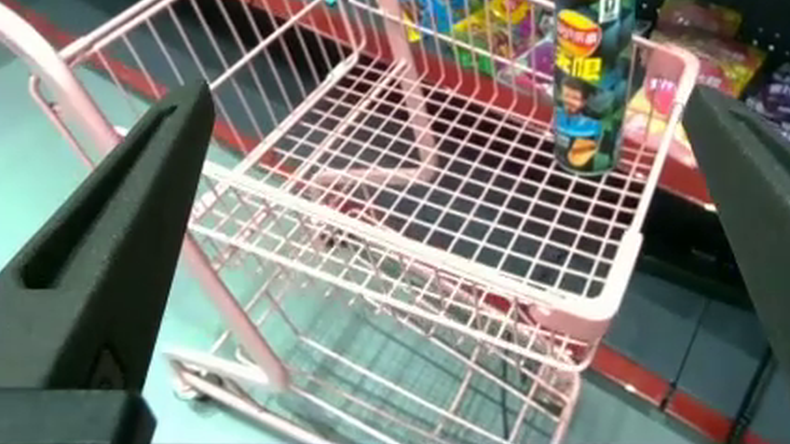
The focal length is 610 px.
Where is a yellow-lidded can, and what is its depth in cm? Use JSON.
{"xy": [595, 62], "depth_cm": 52.2}
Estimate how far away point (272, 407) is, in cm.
104.3
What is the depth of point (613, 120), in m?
0.563
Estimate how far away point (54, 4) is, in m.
1.887
